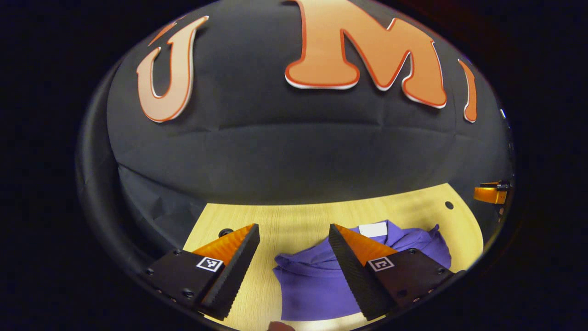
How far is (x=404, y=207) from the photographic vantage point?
42.2cm

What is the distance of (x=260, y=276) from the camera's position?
0.29 m

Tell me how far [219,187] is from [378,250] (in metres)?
0.45

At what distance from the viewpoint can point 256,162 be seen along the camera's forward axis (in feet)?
1.14

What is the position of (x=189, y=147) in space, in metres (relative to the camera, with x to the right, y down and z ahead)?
(-0.268, -0.059, 0.305)

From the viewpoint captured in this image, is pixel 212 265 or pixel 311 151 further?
pixel 311 151

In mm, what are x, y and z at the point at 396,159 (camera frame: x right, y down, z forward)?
(295, -27, 351)

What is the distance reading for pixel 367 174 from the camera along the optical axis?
0.39 metres

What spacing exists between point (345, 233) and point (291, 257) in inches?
9.10

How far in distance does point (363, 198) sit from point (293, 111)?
420 mm

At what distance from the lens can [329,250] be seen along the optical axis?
291mm

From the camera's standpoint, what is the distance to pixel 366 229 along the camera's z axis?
36.0 cm

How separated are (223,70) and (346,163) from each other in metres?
0.36

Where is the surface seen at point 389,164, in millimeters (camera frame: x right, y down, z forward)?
(277, -10, 364)

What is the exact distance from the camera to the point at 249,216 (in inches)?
19.28

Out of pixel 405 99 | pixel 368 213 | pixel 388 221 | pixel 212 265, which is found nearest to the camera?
pixel 212 265

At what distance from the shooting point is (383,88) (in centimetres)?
21.4

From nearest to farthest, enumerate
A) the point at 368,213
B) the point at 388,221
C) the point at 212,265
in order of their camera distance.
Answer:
1. the point at 212,265
2. the point at 388,221
3. the point at 368,213

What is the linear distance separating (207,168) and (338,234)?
1.227 feet

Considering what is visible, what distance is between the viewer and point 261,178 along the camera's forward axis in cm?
39.0

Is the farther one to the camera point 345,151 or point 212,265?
point 345,151

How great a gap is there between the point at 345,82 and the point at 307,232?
1.497 feet

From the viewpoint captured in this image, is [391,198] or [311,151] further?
[391,198]
